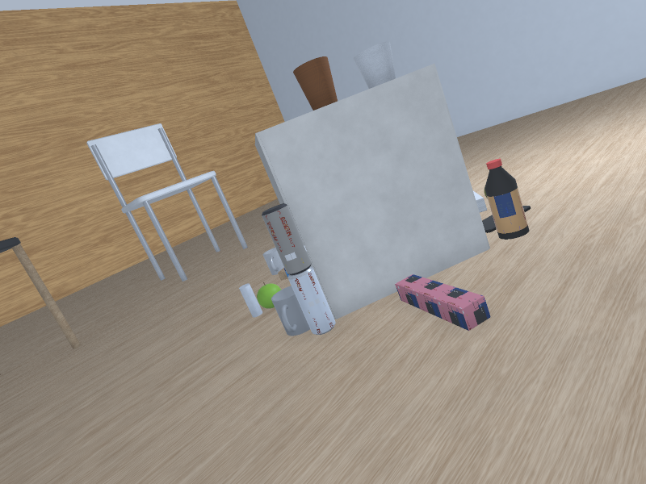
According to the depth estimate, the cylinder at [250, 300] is 97.7 centimetres from the camera.
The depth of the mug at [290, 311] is 77.4 centimetres.
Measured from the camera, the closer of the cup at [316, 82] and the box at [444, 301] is the box.
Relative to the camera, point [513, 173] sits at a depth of 139.0 centimetres.
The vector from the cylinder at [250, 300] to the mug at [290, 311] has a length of 23.7 centimetres.
